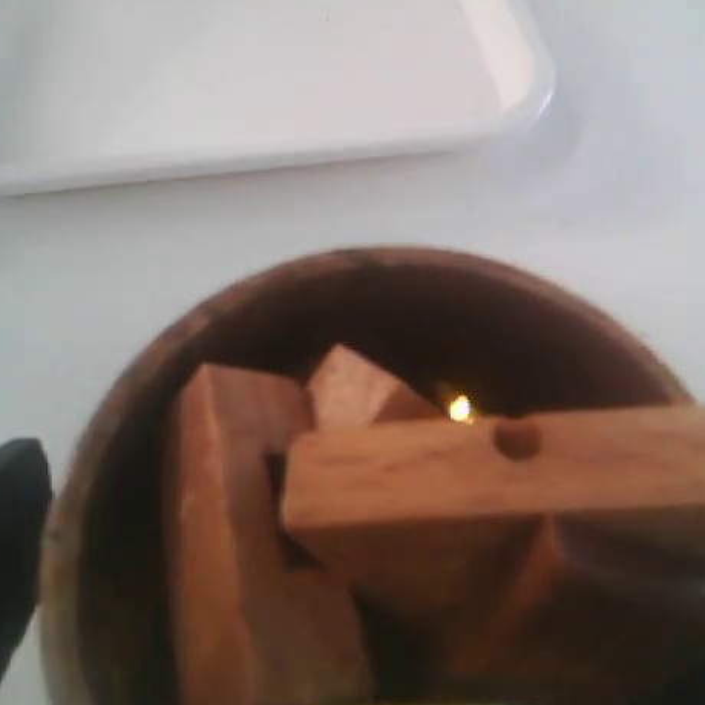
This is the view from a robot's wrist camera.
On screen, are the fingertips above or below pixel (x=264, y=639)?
The fingertips appear above pixel (x=264, y=639) in the picture.
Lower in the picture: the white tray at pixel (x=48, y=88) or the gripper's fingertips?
The gripper's fingertips are lower in the picture.
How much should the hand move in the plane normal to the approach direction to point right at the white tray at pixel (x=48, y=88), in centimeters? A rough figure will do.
Shift 9 cm to the left and 6 cm up.
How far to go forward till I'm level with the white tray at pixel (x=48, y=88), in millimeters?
Roughly 137 mm ahead of the tips.
